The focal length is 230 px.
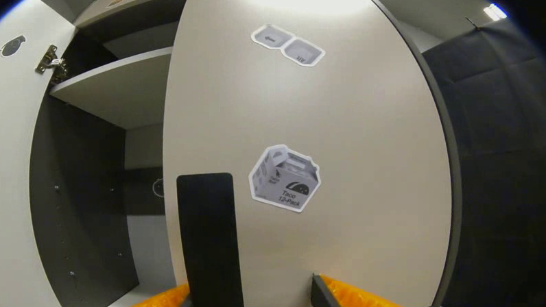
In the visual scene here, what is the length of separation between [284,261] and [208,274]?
53 millimetres

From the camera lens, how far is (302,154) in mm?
144

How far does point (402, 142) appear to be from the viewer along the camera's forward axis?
154 mm

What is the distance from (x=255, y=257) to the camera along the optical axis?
0.128 m

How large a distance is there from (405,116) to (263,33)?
14.3 cm

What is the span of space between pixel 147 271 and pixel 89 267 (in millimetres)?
160

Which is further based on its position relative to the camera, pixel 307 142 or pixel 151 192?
pixel 151 192

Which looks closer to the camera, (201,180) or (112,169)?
(201,180)

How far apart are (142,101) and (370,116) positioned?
345 millimetres

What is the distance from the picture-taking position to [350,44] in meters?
0.170

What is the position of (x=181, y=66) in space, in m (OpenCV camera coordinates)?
(-0.071, -0.082, 0.152)

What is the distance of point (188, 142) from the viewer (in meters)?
0.140

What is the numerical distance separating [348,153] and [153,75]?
0.892 ft

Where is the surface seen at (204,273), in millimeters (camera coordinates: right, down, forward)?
(-38, 75, 99)

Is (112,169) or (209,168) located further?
(112,169)

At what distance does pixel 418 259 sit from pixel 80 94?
48.6 centimetres

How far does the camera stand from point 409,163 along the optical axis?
151 millimetres

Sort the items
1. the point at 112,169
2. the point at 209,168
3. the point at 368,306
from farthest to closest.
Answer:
1. the point at 112,169
2. the point at 209,168
3. the point at 368,306

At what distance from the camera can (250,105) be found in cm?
14.9

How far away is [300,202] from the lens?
138 millimetres

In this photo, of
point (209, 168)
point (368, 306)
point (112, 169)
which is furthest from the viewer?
point (112, 169)

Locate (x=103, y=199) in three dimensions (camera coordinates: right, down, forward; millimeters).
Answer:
(-320, 88, 312)

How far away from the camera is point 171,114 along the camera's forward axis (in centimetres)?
14.3
